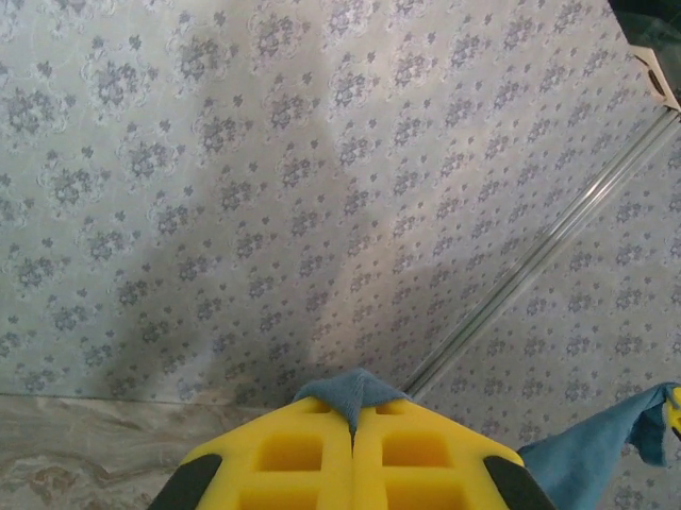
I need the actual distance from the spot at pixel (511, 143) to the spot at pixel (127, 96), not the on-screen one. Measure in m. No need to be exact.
Around 0.57m, point to point.
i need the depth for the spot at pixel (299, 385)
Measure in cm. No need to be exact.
Around 88cm.
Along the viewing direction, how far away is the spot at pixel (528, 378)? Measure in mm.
About 870mm from the camera.
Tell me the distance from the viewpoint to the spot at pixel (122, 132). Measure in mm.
It's 455mm away.
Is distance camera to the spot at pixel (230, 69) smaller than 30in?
yep
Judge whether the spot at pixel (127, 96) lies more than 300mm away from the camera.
yep
